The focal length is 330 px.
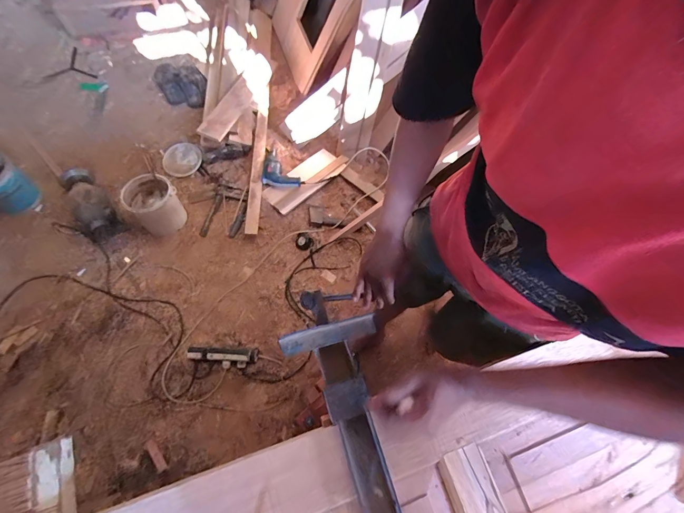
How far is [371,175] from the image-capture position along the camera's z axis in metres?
1.702

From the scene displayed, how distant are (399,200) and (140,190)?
1.382 metres

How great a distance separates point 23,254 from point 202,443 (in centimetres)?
116.8

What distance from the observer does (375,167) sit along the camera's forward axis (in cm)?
171.3

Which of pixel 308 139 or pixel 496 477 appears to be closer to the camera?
pixel 496 477

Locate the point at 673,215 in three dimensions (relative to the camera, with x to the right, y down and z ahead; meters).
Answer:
(0.172, -0.022, 0.171)

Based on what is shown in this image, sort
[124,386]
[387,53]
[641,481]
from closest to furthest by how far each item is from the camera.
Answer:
[641,481] → [124,386] → [387,53]

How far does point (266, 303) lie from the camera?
1.396 m

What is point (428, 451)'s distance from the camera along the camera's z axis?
500 mm

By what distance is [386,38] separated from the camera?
1350 mm

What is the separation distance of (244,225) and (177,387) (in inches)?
28.28

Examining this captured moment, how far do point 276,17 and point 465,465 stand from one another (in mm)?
2784

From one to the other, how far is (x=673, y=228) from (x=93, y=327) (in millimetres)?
1696

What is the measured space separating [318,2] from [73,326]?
7.129 ft

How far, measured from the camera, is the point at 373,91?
149.5cm

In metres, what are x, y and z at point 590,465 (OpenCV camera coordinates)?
(0.399, 0.336, 0.528)

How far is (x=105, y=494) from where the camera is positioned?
1.080 metres

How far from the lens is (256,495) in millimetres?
448

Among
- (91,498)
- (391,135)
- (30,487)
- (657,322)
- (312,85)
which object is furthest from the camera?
(312,85)

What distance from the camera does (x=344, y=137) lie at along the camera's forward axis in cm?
167.8

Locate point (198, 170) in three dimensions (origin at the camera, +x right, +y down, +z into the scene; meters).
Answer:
(-0.738, -0.440, 1.693)

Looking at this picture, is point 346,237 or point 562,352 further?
point 346,237

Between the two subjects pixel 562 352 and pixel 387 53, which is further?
pixel 387 53
